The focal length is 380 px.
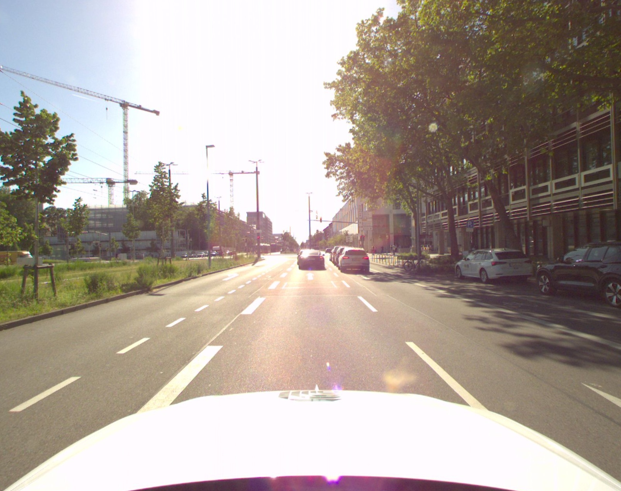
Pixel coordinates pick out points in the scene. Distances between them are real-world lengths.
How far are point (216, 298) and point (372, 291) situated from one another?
536cm

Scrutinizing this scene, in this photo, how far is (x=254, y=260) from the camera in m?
44.5

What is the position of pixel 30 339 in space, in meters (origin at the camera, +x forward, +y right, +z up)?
(6.45, -4.90, -1.62)

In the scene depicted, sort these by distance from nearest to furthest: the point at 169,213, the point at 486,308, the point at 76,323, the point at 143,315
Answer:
1. the point at 76,323
2. the point at 143,315
3. the point at 486,308
4. the point at 169,213

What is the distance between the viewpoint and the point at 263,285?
1610cm

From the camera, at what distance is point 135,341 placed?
628cm

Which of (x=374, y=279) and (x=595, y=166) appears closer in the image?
(x=374, y=279)

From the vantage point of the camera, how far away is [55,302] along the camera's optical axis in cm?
972

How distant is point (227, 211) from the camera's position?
131ft

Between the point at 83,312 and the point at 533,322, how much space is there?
10304 mm

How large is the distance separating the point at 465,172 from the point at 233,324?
2958cm

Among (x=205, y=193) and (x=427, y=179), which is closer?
(x=205, y=193)

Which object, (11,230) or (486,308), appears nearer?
(486,308)

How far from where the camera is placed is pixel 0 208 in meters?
40.3

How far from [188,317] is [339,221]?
1897 inches

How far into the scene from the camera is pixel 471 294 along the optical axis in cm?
1254

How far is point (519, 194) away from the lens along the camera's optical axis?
99.8 ft

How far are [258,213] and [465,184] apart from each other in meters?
31.2

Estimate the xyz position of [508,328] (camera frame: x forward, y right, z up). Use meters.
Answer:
(7.01, 3.65, -1.51)

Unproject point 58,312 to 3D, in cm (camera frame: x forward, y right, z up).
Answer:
(884, -602, -159)

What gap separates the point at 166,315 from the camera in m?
8.67

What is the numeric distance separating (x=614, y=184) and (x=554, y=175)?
4.90 metres

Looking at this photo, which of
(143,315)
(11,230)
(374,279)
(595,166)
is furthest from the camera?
(11,230)
